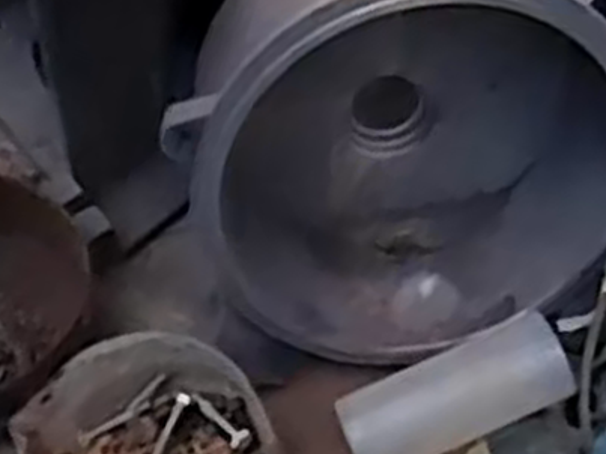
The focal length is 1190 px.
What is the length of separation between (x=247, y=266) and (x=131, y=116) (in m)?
0.171

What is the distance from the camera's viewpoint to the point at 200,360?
0.846 m

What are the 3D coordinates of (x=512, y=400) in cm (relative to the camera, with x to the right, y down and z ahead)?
(14.8, 12.3, 83.6)

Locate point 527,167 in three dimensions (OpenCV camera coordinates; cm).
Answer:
(18.0, -4.8, 95.3)

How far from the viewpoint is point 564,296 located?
877mm

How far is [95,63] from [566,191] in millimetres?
361

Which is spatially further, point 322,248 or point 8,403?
point 322,248

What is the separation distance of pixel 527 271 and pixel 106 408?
330 mm

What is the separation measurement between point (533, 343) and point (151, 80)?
34.2cm

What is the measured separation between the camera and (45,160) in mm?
1024

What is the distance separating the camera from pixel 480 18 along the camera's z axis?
91.7 cm

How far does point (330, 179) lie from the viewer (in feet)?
3.106

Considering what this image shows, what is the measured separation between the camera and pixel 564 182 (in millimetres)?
899

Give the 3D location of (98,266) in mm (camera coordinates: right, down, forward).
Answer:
(-162, 32, 958)

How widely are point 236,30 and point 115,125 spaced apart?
5.99 inches

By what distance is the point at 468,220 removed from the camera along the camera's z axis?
978 mm

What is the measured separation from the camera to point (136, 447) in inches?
33.80

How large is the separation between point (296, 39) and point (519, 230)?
0.952 feet

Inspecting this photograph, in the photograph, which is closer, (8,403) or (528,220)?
(8,403)

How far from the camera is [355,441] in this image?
2.686ft
